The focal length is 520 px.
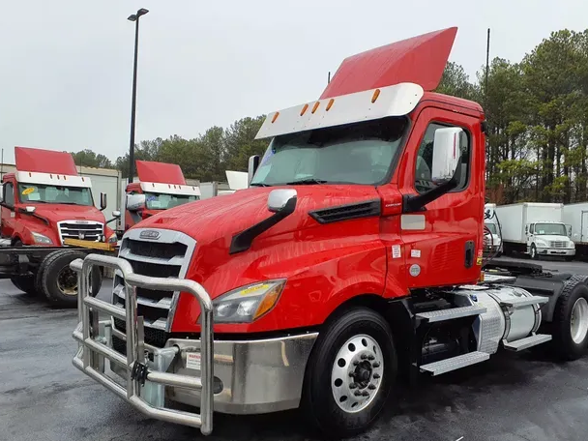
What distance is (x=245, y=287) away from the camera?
10.8 ft

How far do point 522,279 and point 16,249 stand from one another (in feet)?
27.0

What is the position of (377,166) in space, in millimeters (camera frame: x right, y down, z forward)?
(676, -433, 4203)

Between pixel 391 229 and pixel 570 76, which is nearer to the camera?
pixel 391 229

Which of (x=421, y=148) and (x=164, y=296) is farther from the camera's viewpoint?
(x=421, y=148)

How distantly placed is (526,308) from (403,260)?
215 cm

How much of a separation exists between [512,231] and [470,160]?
86.6 ft

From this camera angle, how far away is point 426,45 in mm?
4852

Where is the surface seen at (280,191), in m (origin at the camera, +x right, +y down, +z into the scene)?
(-0.08, -0.19, 3.33)

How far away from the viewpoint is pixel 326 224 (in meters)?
3.75

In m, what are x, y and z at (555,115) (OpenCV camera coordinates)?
(17.75, -7.12, 35.08)

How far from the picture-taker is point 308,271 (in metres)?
3.43

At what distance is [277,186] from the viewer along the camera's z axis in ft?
14.9

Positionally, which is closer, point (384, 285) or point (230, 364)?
point (230, 364)

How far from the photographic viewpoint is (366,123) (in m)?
4.37

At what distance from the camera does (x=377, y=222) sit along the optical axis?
13.2 feet

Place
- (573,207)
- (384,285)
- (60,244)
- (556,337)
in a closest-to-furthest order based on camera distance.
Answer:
(384,285) < (556,337) < (60,244) < (573,207)

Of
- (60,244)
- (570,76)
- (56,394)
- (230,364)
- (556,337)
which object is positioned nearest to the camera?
(230,364)

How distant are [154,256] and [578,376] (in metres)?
4.56

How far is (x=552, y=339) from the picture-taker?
19.3 ft

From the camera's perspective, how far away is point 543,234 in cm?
2626

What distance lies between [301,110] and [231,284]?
2.14m

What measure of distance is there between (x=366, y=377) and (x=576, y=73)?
3681cm
